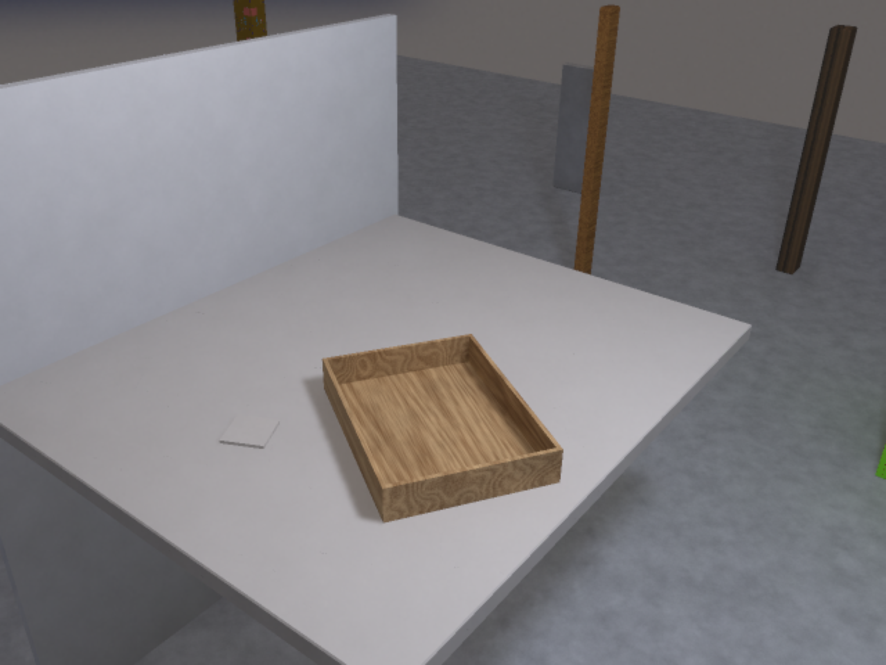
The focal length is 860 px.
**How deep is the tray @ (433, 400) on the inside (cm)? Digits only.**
5

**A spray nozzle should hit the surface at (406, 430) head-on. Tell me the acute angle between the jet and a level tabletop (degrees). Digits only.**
90

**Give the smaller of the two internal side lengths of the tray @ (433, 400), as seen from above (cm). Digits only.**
22

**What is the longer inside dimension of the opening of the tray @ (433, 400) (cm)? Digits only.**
30

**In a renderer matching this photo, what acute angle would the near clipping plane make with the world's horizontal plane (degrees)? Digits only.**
61

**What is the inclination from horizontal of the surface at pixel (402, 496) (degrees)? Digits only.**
90

